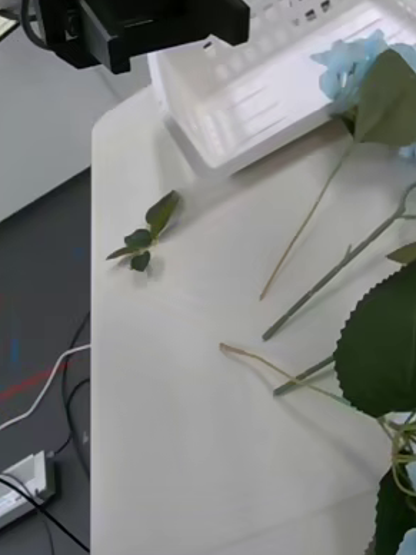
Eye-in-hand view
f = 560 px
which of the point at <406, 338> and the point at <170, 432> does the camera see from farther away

the point at <170, 432>

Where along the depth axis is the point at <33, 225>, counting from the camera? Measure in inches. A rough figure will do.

108 in

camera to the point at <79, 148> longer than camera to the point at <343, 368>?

yes

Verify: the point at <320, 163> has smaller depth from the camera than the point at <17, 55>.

yes

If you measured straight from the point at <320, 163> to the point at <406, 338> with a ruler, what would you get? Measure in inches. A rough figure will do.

15 in

